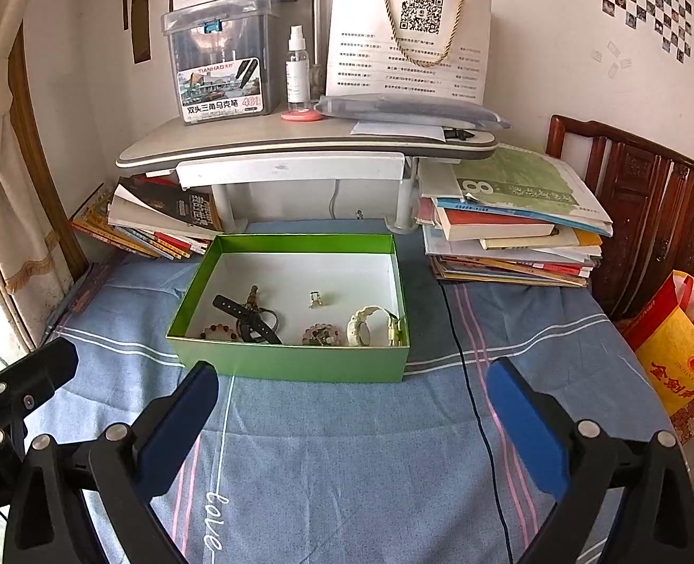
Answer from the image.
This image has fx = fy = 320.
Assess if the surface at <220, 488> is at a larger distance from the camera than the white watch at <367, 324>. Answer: No
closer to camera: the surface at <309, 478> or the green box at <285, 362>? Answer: The surface at <309, 478> is the nearer one.
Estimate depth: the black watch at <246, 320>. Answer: I'd say 350 mm.
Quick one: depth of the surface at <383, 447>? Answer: Roughly 312 mm from the viewpoint.
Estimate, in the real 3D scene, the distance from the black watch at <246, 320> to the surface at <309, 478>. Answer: Best guess: 185 mm.
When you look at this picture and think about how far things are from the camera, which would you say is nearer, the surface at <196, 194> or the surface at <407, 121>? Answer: the surface at <407, 121>
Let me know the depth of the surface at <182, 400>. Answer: 84 mm from the camera.
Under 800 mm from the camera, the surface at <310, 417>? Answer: Yes
